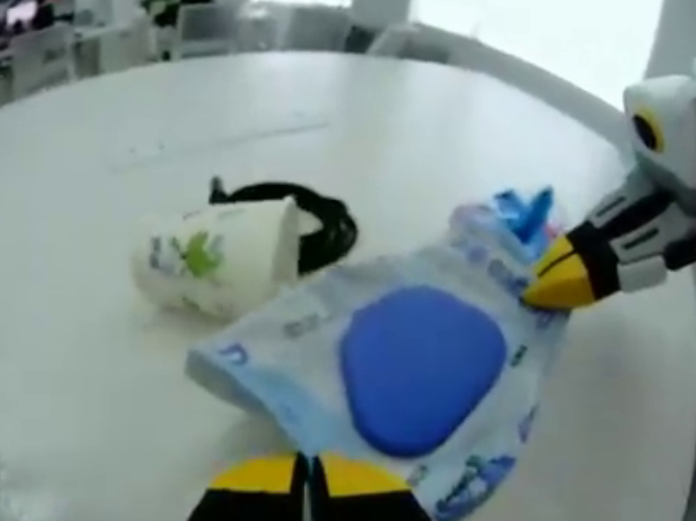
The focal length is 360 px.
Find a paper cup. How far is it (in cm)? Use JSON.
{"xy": [219, 262], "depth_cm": 16.5}
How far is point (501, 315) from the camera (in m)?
0.199
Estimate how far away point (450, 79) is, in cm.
100.9
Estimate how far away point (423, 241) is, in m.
0.285
